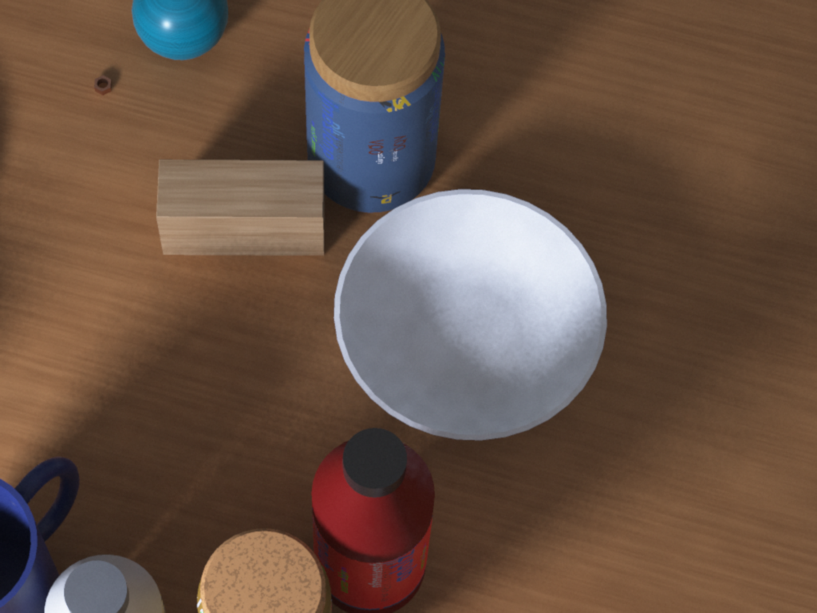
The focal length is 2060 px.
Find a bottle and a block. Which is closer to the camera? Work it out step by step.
Bottle: pixel (372, 521), depth ≈ 97.9 cm
Block: pixel (241, 207), depth ≈ 114.2 cm
Compare the depths: 97.9 < 114.2
Closer: bottle
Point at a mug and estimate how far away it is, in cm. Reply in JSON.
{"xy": [19, 537], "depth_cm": 109.3}
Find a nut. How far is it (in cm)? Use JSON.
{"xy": [100, 81], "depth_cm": 122.5}
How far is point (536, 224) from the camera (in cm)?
116.2
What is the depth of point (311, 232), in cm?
115.8
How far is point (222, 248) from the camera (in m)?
1.18
